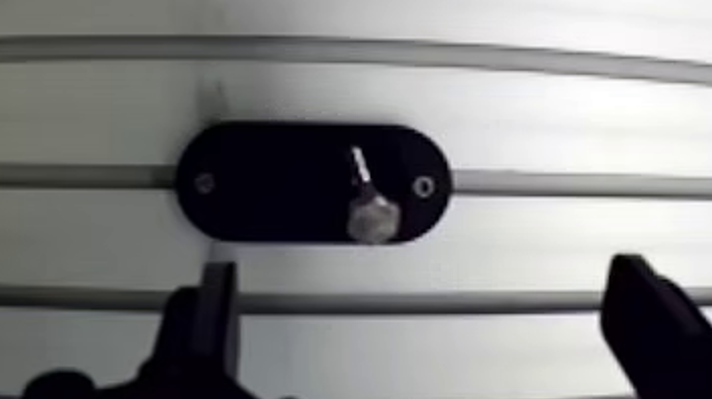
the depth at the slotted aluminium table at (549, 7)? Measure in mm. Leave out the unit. 298
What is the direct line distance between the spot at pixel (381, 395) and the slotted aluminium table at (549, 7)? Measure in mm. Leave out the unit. 172
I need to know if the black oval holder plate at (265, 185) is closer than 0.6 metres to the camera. yes
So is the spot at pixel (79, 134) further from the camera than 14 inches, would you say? no
